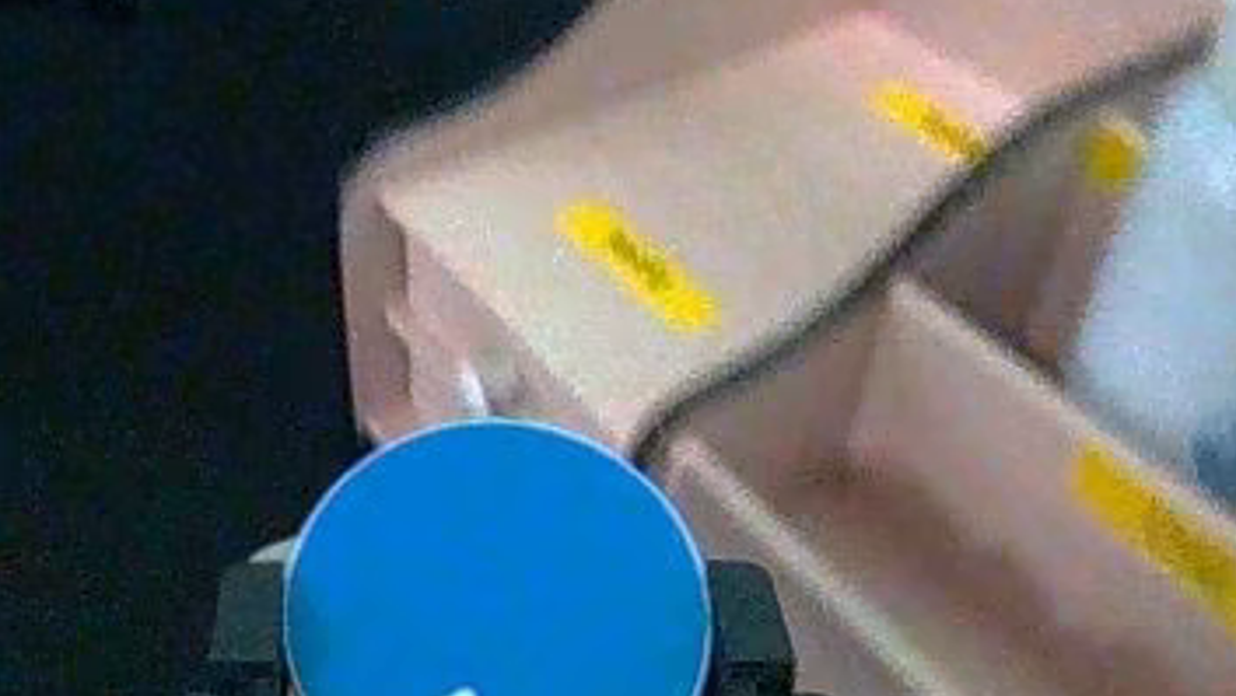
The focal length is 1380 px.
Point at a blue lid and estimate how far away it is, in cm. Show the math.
Pixel: (498, 631)
Endpoints: (285, 622), (709, 622)
Size in pixels = 709 - 285 = 424 px
Actual size ≈ 4.5 cm
Distance from the camera = focal length × actual size / size in pixels = 1380 × 4.5 / 424 = 14.6 cm
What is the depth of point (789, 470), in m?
0.299
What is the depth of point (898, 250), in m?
0.284
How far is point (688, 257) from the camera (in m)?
0.325
